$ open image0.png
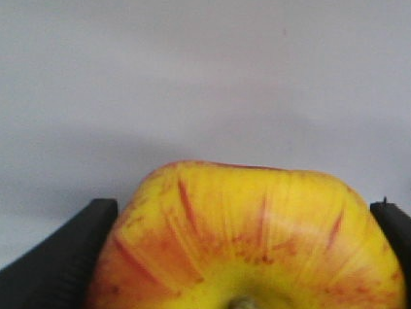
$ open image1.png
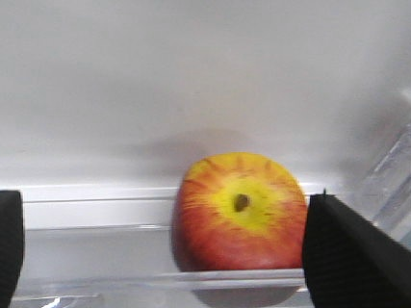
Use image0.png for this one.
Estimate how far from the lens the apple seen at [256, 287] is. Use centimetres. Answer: Along the camera's viewing axis, the apple seen at [256, 287] is 9.2 centimetres out.
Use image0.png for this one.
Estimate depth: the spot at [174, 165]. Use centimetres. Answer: The image puts the spot at [174, 165] at a depth of 10.5 centimetres.
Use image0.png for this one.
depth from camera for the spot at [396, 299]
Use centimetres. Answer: Measured from the camera, the spot at [396, 299] is 7.6 centimetres away.
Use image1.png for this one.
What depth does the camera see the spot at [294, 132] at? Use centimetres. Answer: Measured from the camera, the spot at [294, 132] is 26.8 centimetres away.
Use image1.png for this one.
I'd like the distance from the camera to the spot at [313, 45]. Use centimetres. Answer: The distance between the camera and the spot at [313, 45] comes out to 21.6 centimetres.
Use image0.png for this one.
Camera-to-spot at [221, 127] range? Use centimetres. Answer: The distance between the lens and the spot at [221, 127] is 15.4 centimetres.
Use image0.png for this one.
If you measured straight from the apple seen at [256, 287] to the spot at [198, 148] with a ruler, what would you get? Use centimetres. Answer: The distance of the apple seen at [256, 287] from the spot at [198, 148] is about 7.3 centimetres.
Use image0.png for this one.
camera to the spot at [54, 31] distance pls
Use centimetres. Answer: The spot at [54, 31] lies at roughly 12.9 centimetres from the camera.
